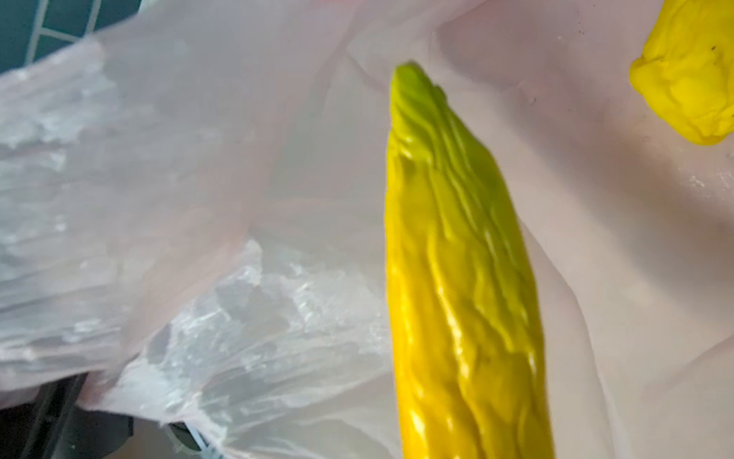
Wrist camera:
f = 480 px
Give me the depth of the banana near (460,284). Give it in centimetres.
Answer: approx. 7.2 centimetres
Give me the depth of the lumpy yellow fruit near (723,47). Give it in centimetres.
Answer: approx. 15.4 centimetres
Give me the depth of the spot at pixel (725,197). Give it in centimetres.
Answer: approx. 20.8 centimetres
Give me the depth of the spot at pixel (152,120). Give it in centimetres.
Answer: approx. 10.3 centimetres
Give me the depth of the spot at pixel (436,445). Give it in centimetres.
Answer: approx. 7.0 centimetres
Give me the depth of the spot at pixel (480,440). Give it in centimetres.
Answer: approx. 6.8 centimetres
